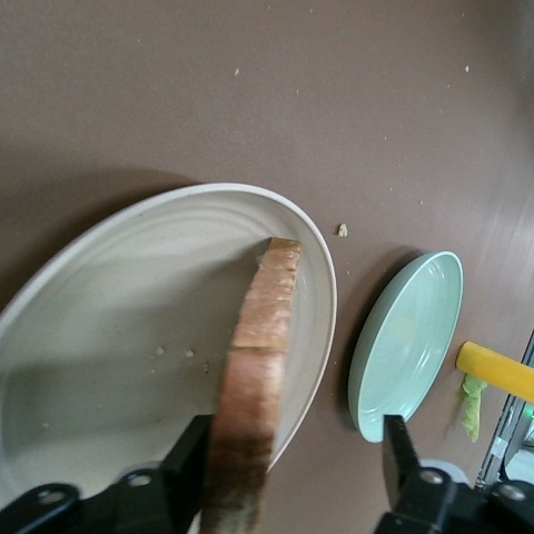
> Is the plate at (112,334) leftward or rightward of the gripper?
left
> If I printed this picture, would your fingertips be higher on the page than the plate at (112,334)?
nope
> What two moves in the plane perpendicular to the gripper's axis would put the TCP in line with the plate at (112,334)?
left by 80 mm, up by 34 mm
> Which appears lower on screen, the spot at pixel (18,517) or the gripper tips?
the spot at pixel (18,517)
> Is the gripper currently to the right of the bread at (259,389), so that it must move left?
yep
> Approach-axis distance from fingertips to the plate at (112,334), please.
around 20 mm
